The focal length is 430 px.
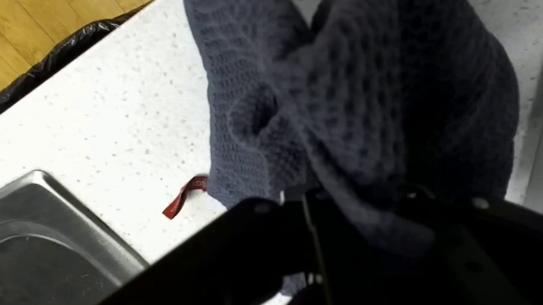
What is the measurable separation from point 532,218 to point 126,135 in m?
0.237

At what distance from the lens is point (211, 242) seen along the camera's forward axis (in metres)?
0.107

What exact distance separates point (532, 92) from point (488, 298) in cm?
20.0

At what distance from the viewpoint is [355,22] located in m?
0.110

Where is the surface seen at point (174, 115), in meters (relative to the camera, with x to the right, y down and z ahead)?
(-0.061, -0.023, 0.271)

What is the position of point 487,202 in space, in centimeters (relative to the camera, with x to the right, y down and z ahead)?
(5.8, 1.3, 11.8)

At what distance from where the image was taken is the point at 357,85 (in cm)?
11.1

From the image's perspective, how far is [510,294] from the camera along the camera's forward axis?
0.080 m

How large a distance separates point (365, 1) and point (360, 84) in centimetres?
2.3

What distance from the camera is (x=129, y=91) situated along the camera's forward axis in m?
0.264

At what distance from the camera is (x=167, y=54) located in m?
0.248

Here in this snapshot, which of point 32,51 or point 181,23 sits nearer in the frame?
point 181,23

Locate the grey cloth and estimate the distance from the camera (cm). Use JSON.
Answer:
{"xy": [353, 76], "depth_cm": 11.0}

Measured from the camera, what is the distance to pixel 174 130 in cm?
27.6

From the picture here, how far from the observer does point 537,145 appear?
0.253 meters

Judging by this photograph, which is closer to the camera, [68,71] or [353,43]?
[353,43]

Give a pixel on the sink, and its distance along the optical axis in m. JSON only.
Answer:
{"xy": [66, 221], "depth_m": 0.329}

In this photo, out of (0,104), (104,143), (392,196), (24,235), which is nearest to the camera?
(392,196)

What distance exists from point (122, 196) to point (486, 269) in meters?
0.271
